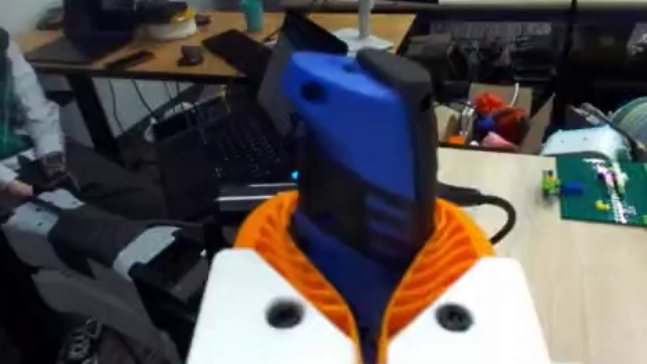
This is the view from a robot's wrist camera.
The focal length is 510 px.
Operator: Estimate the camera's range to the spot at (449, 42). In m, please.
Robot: 2.575 meters
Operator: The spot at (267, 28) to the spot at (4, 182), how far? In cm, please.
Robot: 94.2 centimeters
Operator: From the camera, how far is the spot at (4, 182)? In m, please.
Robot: 1.433 meters
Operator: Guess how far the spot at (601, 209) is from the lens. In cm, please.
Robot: 69.7 centimeters
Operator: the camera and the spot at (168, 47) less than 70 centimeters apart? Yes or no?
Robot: No
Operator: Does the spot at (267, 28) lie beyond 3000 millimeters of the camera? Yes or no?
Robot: No
